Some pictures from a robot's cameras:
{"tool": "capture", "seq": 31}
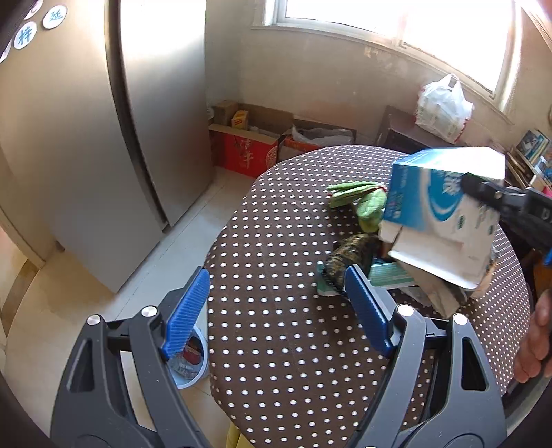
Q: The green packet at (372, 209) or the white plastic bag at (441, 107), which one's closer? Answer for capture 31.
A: green packet
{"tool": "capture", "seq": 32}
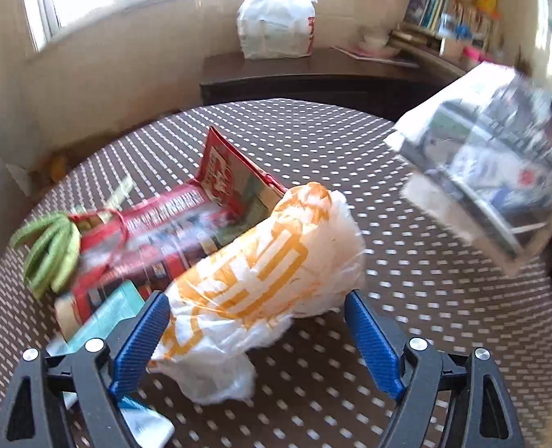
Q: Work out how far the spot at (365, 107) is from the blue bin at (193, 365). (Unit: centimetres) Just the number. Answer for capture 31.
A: 146.2
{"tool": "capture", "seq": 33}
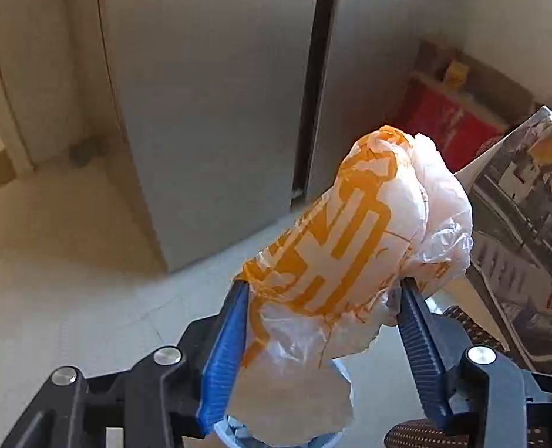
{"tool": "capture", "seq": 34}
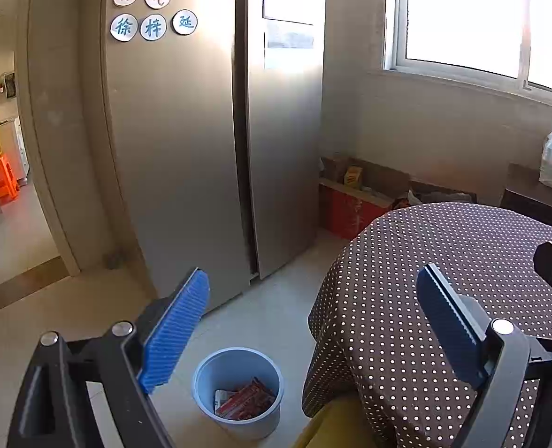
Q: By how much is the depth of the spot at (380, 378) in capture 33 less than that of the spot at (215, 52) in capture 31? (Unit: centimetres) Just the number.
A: 22.4
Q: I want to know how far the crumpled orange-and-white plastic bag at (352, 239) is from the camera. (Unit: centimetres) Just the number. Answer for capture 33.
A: 11.1
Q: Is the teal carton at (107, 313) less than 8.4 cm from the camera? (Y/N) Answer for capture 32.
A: N.
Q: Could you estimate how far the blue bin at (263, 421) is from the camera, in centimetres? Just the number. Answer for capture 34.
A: 63.3
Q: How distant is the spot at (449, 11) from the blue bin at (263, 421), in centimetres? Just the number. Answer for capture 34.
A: 187.1
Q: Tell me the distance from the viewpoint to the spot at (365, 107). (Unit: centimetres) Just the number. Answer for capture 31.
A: 100.2
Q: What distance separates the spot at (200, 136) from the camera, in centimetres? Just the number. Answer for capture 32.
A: 26.3
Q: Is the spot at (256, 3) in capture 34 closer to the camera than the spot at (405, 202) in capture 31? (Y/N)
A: N.
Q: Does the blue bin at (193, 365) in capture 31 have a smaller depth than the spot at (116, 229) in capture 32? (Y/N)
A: N.
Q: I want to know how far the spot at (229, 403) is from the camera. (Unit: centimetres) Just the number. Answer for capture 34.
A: 76.9
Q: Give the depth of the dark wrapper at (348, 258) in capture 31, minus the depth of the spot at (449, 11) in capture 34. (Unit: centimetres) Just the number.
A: -79.0
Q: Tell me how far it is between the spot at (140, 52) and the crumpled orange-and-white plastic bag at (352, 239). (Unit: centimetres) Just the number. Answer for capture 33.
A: 54.5
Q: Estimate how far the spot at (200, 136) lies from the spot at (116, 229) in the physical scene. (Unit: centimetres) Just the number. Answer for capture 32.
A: 14.7
